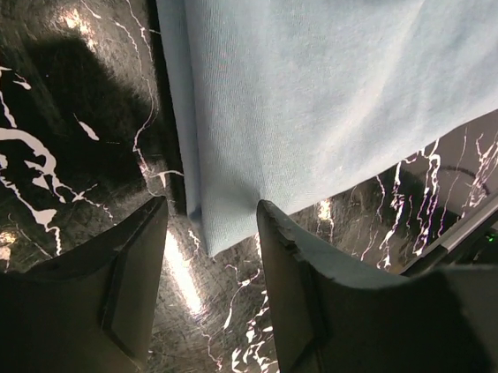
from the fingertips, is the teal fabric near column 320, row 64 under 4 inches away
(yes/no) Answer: yes
